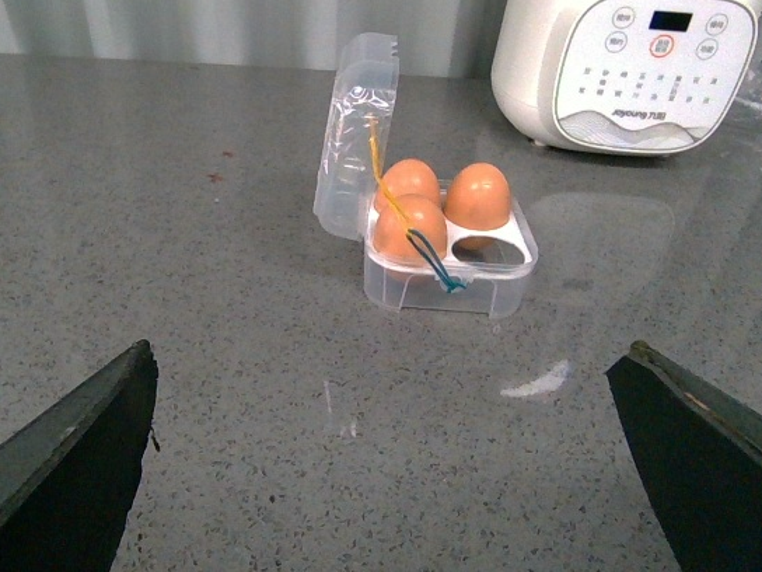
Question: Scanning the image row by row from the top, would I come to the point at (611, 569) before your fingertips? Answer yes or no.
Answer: no

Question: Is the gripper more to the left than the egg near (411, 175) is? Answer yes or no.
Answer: yes

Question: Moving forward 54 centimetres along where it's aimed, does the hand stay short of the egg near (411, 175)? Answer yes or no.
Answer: no

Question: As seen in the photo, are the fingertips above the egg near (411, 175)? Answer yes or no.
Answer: no

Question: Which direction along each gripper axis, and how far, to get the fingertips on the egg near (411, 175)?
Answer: right: 3.9 centimetres / down: 6.8 centimetres / forward: 24.4 centimetres

